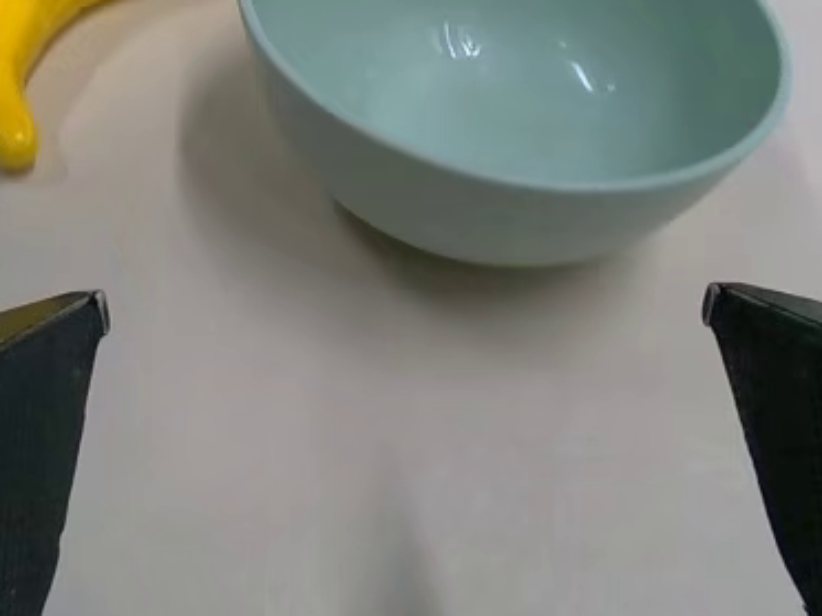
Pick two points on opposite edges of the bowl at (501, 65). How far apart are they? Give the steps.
Actual size ≈ 12.6 cm
Edge pixels: (259, 65), (789, 65)
Size in the image = 789 - 259 = 530 px
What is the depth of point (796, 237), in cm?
24.9
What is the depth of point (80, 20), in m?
0.27
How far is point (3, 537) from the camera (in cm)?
7.2
